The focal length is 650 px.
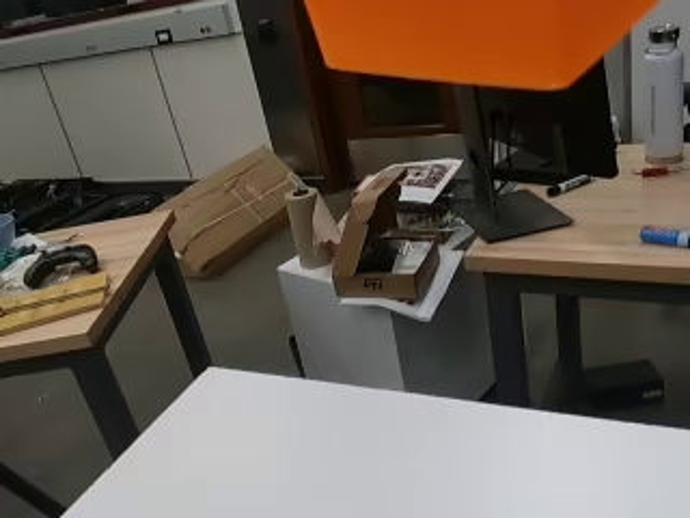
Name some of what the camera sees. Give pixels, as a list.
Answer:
- block (473, 39)

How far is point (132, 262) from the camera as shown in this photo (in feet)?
4.648

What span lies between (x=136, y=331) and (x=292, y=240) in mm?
912

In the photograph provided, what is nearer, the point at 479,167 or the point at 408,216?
the point at 479,167

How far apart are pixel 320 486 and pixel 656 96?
44.58 inches

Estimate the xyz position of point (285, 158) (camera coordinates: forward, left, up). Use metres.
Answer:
(4.019, 0.384, 0.617)

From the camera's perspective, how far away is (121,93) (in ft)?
14.271

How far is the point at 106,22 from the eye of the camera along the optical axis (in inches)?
162.68

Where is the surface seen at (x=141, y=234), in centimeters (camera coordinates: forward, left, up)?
(156.7, 49.3, 5.9)

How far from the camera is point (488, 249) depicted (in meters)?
1.134

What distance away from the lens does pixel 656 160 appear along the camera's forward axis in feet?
4.505

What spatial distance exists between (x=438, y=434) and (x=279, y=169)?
3.202 metres

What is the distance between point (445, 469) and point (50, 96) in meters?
4.813

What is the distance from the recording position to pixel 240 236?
10.707 ft

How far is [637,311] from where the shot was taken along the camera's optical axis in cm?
224.4

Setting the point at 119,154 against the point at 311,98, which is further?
the point at 119,154

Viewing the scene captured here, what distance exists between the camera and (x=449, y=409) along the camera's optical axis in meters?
0.603

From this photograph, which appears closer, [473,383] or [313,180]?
[473,383]
